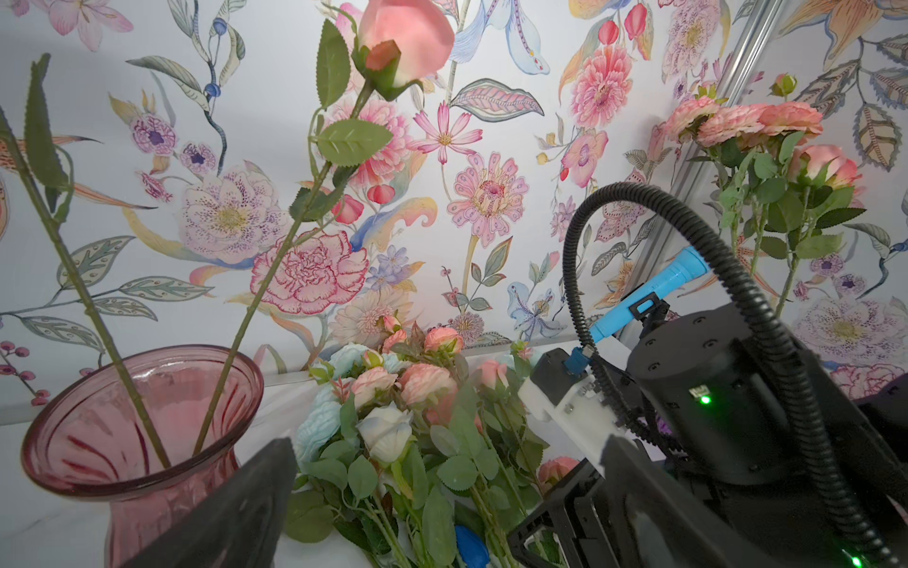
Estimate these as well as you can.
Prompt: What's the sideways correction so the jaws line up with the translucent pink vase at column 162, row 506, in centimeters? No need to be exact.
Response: Left 16 cm.

